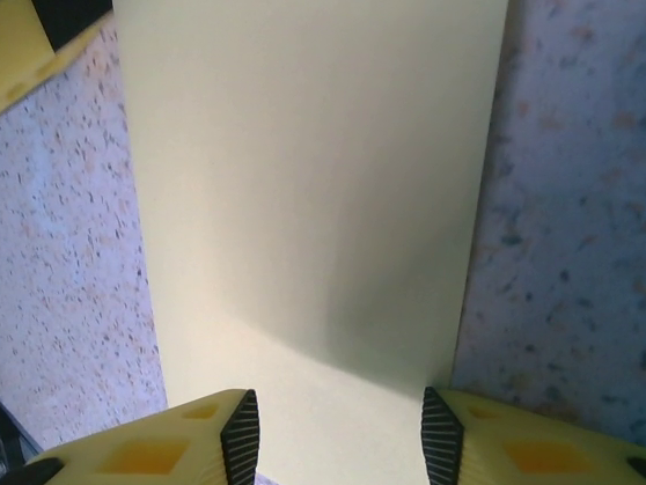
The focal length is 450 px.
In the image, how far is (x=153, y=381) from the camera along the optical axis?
168 millimetres

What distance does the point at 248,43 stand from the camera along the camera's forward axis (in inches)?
3.75

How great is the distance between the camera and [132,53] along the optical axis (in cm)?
12.0

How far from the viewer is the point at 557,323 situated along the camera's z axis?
0.239 feet

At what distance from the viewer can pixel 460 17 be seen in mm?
69

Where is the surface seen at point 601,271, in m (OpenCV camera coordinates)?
(0.042, 0.004, 0.067)

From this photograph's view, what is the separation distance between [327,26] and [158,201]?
75 millimetres

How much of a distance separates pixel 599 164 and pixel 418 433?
0.07m

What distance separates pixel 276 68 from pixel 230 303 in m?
0.06

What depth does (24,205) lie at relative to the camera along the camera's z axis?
0.644 ft

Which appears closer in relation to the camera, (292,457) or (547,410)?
(547,410)

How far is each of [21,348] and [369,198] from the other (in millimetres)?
257

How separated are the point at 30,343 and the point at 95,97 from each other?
16.9cm

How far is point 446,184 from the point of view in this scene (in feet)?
0.25

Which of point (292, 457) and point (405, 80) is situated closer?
point (405, 80)

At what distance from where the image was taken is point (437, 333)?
0.09 metres

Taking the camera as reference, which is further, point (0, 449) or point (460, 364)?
point (0, 449)

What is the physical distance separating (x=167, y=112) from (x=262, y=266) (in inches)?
1.87

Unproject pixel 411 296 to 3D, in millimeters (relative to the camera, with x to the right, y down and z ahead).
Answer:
(17, 11, 88)

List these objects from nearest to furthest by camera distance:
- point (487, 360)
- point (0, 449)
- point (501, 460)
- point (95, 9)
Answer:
1. point (501, 460)
2. point (487, 360)
3. point (95, 9)
4. point (0, 449)

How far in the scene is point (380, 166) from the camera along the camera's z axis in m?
0.08

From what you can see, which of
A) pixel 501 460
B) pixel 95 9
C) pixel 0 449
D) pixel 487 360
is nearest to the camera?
pixel 501 460

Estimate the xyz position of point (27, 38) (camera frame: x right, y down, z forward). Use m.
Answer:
(-0.067, -0.046, 0.103)
